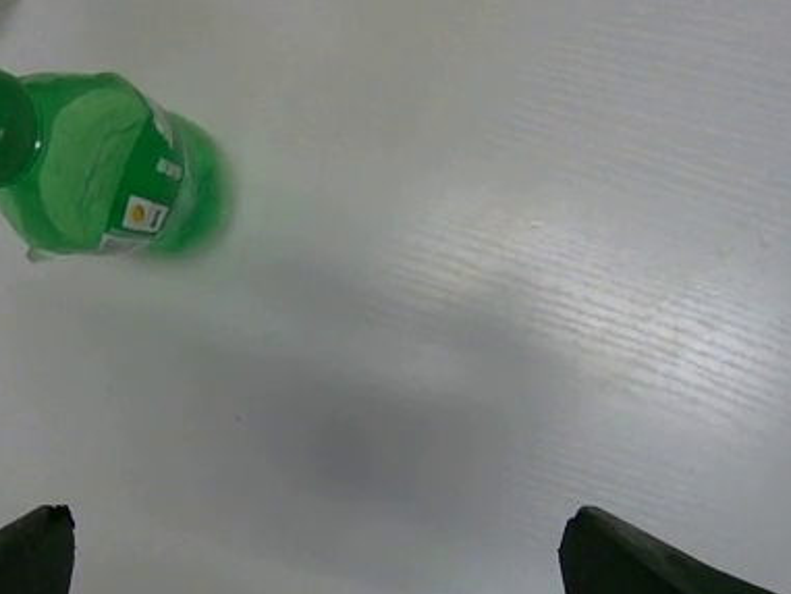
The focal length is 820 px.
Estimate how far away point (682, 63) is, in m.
0.32
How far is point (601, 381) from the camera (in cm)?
33.8
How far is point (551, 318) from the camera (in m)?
0.34
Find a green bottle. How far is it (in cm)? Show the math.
Pixel: (96, 173)
Edges: (61, 254), (74, 76)
Apparent size = sqrt((74 - 61)^2 + (254 - 76)^2) = 178 px
Real size: about 5.6 cm
Depth = focal length * real size / apparent size = 820 * 5.6 / 178 = 25.8 cm
